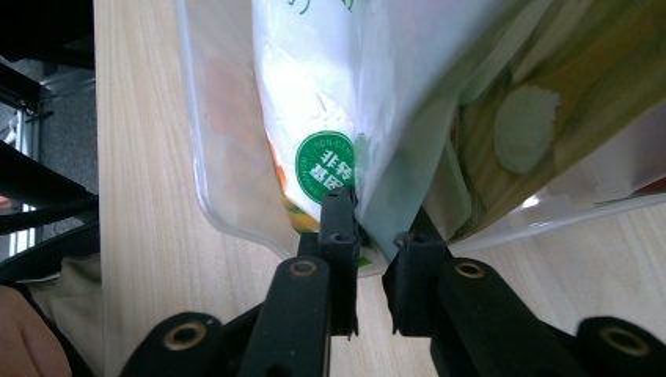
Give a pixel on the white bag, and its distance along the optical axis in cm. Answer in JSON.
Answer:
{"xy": [314, 95], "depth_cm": 10.6}

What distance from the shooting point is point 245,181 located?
113 millimetres

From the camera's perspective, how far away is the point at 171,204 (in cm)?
19.6

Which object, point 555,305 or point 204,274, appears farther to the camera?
point 204,274

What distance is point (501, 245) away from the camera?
15.7 centimetres

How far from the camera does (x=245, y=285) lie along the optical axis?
0.176 m

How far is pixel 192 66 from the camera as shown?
10.3 centimetres

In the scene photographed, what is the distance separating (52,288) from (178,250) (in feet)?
0.663

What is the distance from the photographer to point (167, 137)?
209 millimetres

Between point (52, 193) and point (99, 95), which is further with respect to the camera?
point (52, 193)

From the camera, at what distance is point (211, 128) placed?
103 millimetres

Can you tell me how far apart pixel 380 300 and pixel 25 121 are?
1365 mm

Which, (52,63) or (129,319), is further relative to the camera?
(52,63)

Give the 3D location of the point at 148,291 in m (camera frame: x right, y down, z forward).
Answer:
(-0.100, 0.055, 0.185)

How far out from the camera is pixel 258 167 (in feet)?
0.387

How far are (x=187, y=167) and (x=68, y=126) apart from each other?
1138mm

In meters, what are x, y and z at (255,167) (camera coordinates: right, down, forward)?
(-0.026, -0.008, 0.118)

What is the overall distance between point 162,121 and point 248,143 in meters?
0.125
